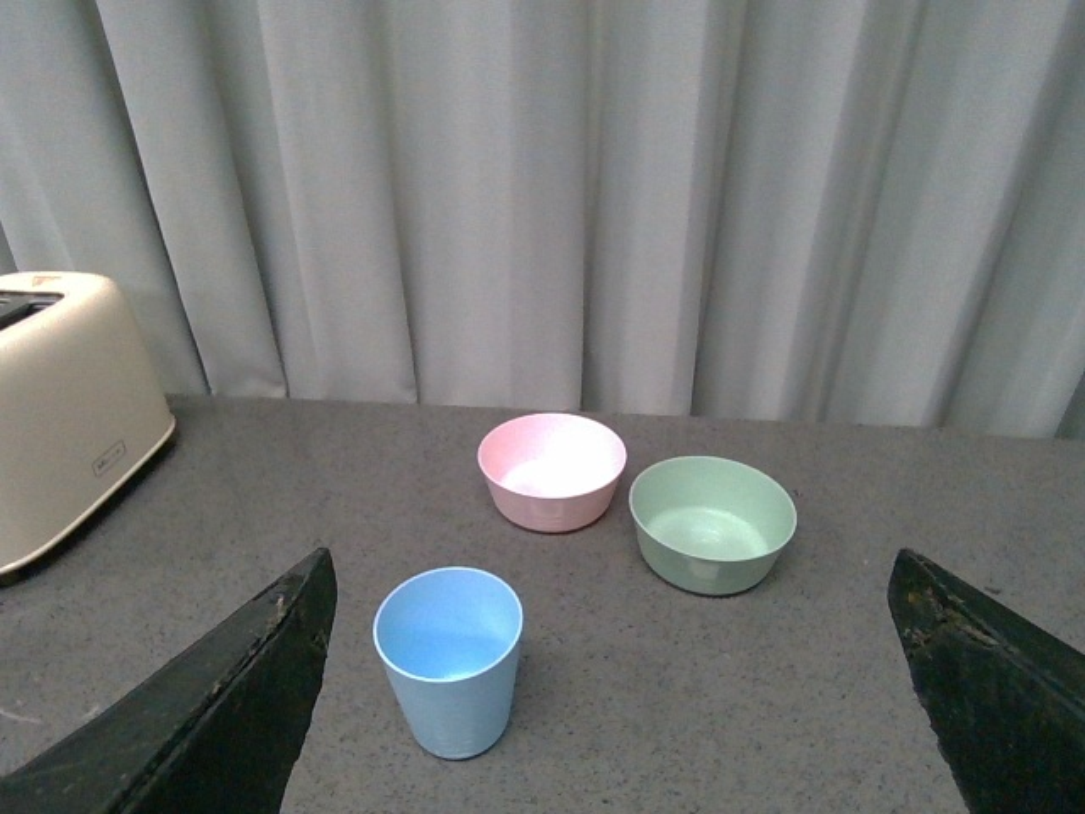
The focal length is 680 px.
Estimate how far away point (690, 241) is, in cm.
59.6
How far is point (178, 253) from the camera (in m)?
0.615
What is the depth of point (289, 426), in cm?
67.4
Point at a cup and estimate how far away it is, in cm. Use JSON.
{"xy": [450, 626], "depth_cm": 39.9}
